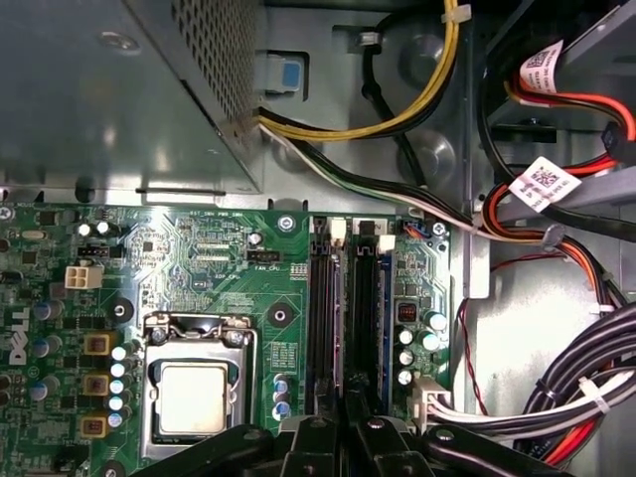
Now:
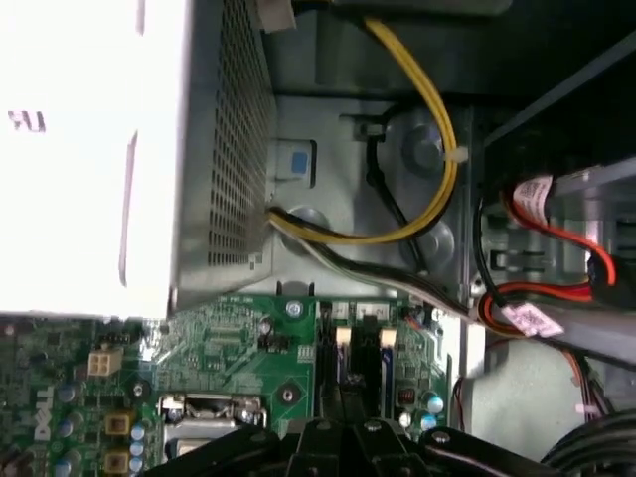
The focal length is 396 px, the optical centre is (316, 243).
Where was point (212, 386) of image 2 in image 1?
[198, 305]
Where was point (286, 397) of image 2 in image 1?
[278, 318]
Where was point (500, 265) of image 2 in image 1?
hidden
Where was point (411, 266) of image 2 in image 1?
[411, 182]
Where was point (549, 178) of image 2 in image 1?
[559, 43]
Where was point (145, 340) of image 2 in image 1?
[127, 257]
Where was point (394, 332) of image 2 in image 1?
[392, 238]
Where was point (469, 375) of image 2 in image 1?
[473, 296]
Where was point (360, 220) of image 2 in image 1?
hidden
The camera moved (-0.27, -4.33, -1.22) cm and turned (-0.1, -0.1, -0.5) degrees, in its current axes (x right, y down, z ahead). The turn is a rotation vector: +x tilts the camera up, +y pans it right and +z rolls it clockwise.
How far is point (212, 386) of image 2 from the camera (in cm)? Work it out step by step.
Match in image 1: (198, 305)
Lens distortion: small
Without the rotation = (198, 305) rotated by (0.1, 0.1, 0.5) degrees = (198, 303)
Disparity in y = 303 - 386 = -83 px
Pixels from centre = 303 - 243 = 60 px
Depth = (focal length * move down - pixels from centre * move ahead) / disparity = (396 * (-4.33) - 60 * (-1.22)) / (-83) = (-1714.68 - (-73.2)) / (-83) = -1641.48 / (-83) = 19.8 cm
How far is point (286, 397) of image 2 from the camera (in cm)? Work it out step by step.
Match in image 1: (278, 318)
Lens distortion: small
Without the rotation = (278, 318) rotated by (0.1, 0.1, 0.5) degrees = (278, 317)
Disparity in y = 317 - 397 = -80 px
Pixels from centre = 317 - 243 = 74 px
Depth = (focal length * move down - pixels from centre * move ahead) / disparity = (396 * (-4.33) - 74 * (-1.22)) / (-80) = (-1714.68 - (-90.28)) / (-80) = -1624.4 / (-80) = 20.3 cm
